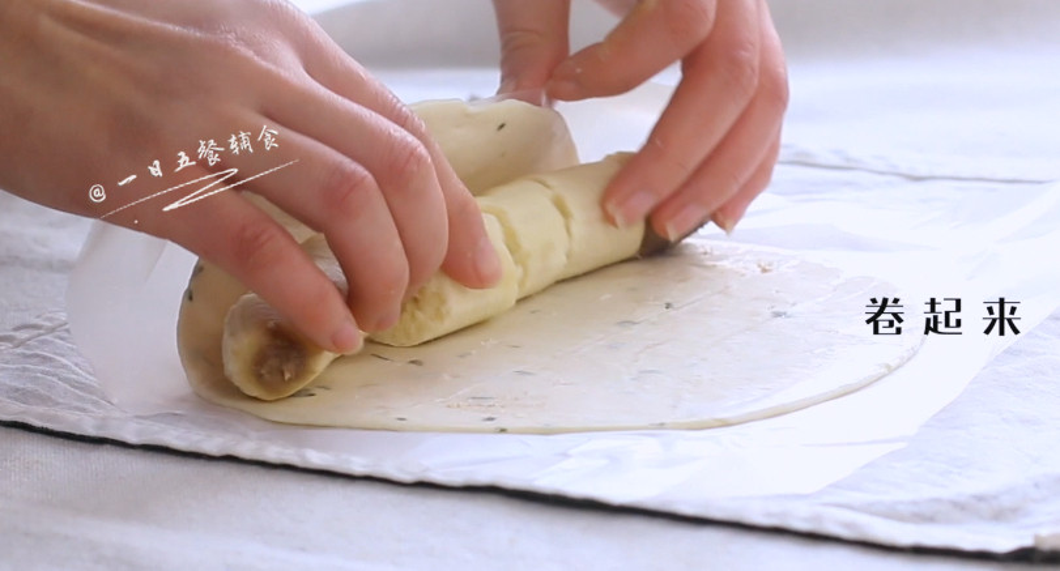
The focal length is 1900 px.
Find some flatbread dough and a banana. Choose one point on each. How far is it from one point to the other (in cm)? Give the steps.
Flatbread dough: at (596, 353), depth ≈ 53.2 cm
Banana: at (268, 352), depth ≈ 49.5 cm
Offset in the image plane ≈ 8.7 cm
Depth offset = 53.2 - 49.5 = 3.7 cm
Distance = √(offset in the image plane² + depth offset²) = √(8.7² + 3.7²) = 9.5 cm
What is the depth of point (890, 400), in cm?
50.5
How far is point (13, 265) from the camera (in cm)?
63.6
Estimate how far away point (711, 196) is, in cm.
60.7
